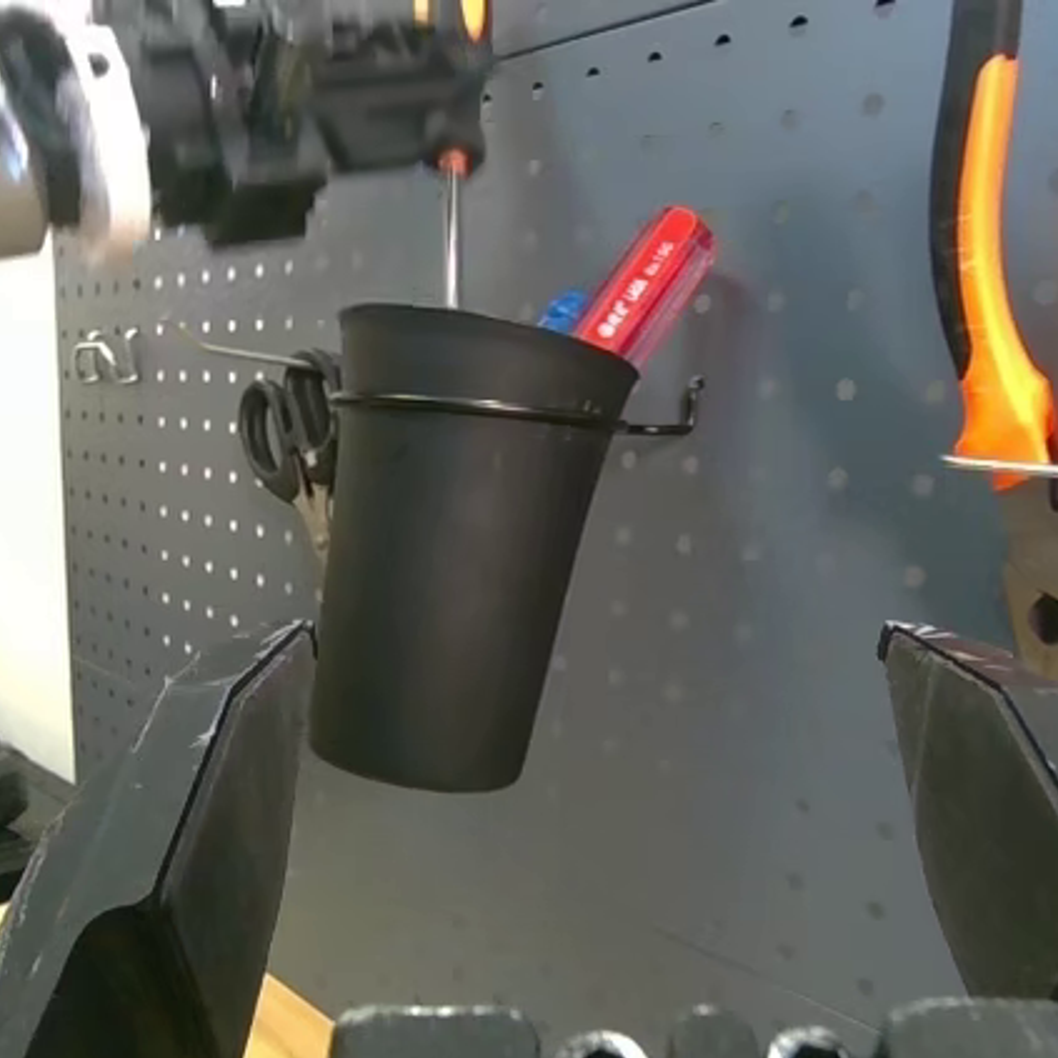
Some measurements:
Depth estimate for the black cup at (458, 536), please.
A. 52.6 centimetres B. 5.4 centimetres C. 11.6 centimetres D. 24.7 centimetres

D.

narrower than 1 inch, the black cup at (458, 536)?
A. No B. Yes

A.

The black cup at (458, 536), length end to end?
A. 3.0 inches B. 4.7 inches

B.

